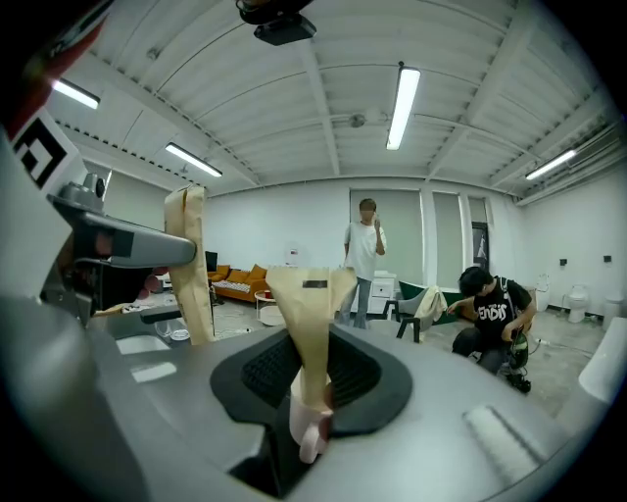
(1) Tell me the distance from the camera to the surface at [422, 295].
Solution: 1.08 meters
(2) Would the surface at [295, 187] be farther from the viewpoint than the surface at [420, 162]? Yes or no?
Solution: yes
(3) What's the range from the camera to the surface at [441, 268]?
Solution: 2.45 meters
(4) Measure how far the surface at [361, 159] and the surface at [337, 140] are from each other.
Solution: 0.67 meters
